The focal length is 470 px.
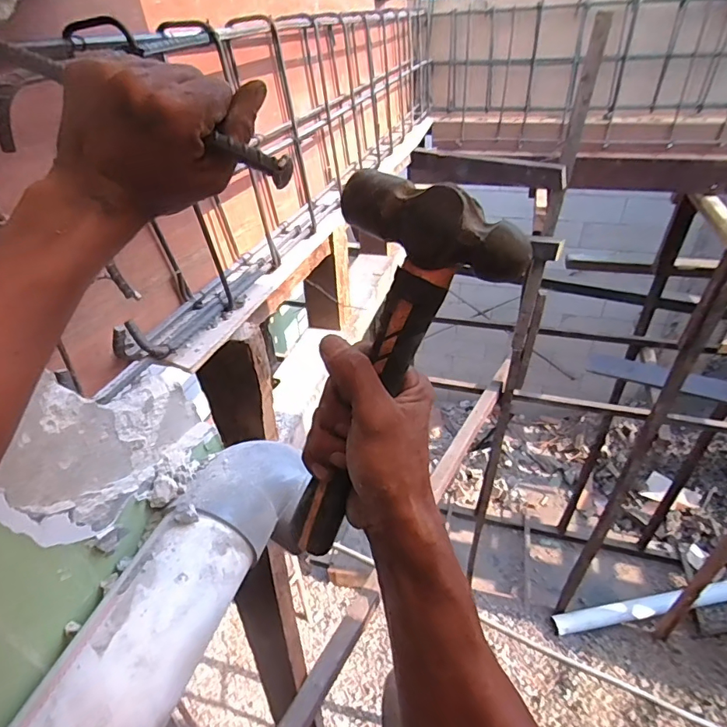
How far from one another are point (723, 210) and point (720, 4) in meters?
0.766

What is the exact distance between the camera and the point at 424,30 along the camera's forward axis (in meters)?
1.762

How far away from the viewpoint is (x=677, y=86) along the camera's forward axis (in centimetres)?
169.1

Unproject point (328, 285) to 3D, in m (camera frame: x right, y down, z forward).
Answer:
(-0.075, -0.170, 1.013)

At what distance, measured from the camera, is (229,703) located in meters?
2.349

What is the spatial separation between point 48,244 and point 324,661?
1.208 metres

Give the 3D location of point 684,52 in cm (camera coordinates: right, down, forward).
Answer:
(114.7, -111.1, 167.0)

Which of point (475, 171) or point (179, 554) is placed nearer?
point (179, 554)

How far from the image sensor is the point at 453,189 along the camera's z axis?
25.6cm

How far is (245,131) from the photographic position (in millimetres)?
288

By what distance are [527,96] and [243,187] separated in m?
1.486

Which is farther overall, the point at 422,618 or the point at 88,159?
the point at 422,618

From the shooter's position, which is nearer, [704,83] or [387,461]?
[387,461]

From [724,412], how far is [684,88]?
1438 millimetres

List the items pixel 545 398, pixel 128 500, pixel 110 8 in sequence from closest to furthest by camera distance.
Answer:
1. pixel 128 500
2. pixel 110 8
3. pixel 545 398

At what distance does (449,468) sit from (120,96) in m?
1.627

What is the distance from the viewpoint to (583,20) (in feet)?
5.418

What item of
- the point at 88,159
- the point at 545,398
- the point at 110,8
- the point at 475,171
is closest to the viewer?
the point at 88,159

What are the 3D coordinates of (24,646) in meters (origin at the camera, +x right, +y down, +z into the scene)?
(-0.297, 0.248, 0.409)

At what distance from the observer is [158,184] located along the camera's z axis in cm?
28.1

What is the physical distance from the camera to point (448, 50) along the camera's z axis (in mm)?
1801

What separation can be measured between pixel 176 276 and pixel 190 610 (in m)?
0.434

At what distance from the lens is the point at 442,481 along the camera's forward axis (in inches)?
67.02
